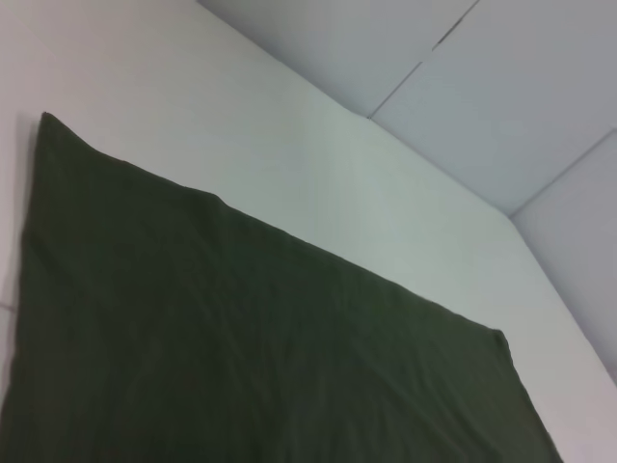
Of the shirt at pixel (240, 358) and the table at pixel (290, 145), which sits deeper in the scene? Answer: table
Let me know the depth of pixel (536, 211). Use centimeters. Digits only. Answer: 105.2
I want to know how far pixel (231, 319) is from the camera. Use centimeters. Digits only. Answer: 36.7
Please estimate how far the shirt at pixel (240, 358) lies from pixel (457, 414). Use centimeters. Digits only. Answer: 21.4
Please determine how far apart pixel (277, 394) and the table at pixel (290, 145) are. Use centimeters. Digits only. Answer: 34.0
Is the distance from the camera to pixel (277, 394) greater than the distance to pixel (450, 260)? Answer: nope
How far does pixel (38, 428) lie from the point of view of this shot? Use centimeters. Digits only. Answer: 24.1
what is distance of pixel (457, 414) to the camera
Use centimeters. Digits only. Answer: 47.2
